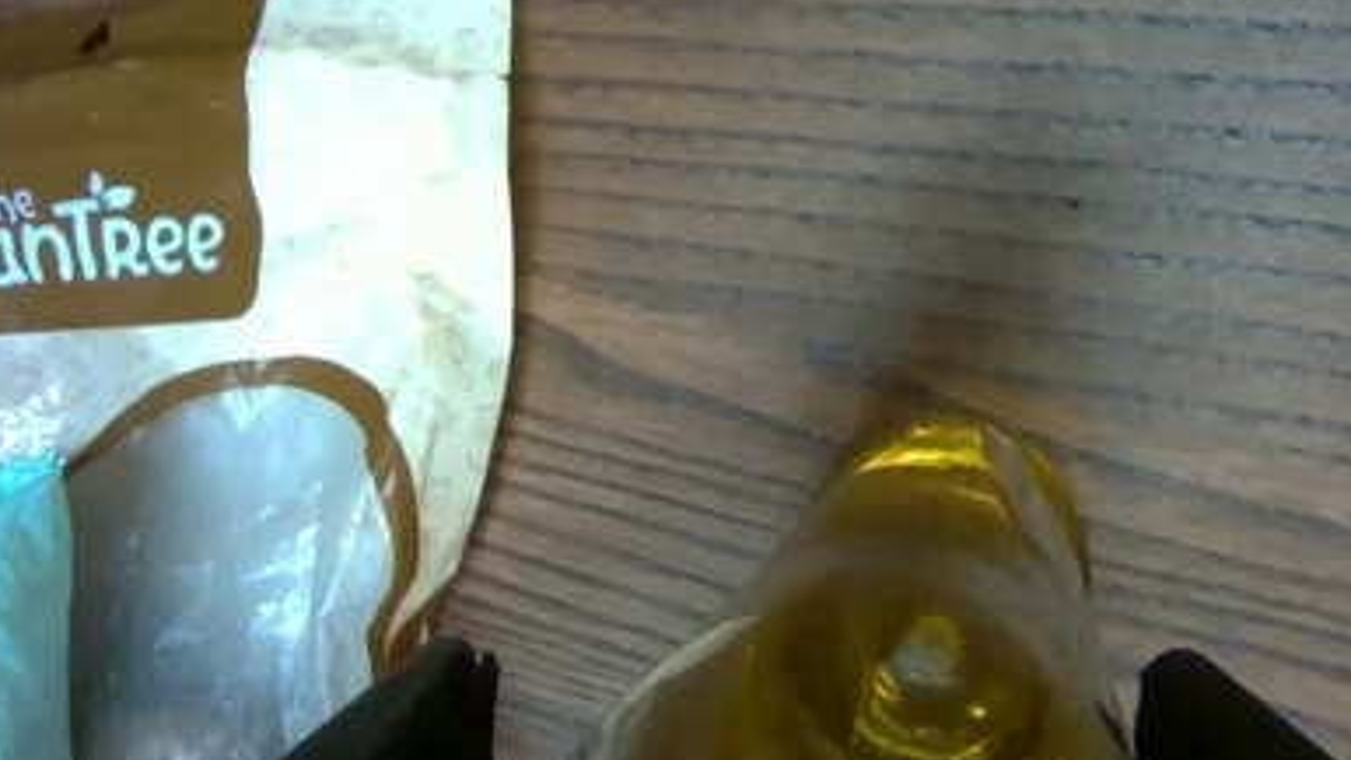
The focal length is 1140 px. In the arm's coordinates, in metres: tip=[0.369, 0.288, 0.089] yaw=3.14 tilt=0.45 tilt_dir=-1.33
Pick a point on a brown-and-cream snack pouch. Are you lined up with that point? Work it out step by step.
Brown-and-cream snack pouch: pixel (127, 236)
Where the gripper would land: (910, 502)
Error right in the image ≈ -0.133 m
Error up in the image ≈ 0.044 m
Image right, in the arm's axes = (cos(yaw), sin(yaw)) = (cos(3.14), sin(3.14)) = (-1.000, 0.002)
Image up, in the arm's axes = (-sin(yaw), cos(yaw)) = (-0.002, -1.000)
Move = error right × image right + error up × image up = -0.133 × (-1.000, 0.002) + 0.044 × (-0.002, -1.000) = (0.133, -0.044) m
New position = tip + move = (0.369, 0.288) + (0.133, -0.044) = (0.502, 0.244) m
Length of the move = √(0.133² + (-0.044)²) = 0.140 m
Lined up (within 0.02 m)? 0.140 ≥ 0.02, so no
